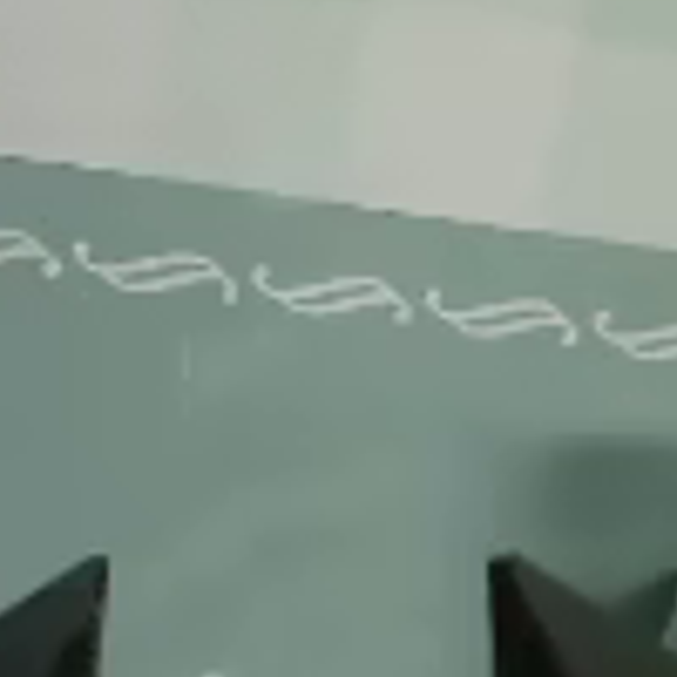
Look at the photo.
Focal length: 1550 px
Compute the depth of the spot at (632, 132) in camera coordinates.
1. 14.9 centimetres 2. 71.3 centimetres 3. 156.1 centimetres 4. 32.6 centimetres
4
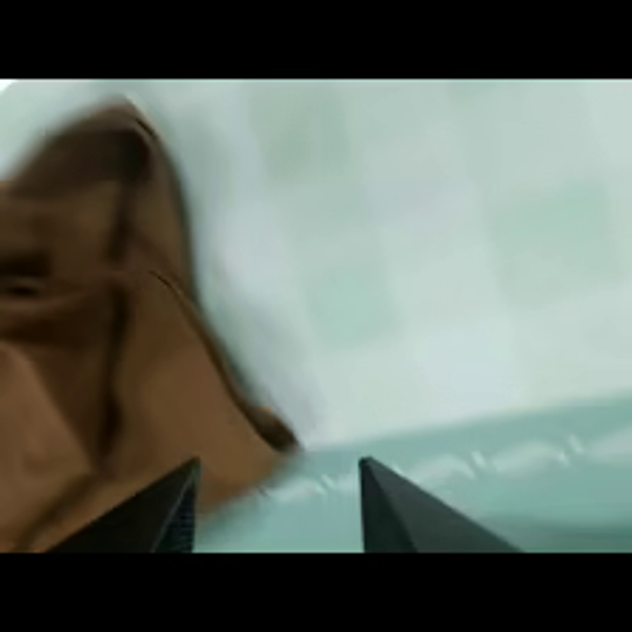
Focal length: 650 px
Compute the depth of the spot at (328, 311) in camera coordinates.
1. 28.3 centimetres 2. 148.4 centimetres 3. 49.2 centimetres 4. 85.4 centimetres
1
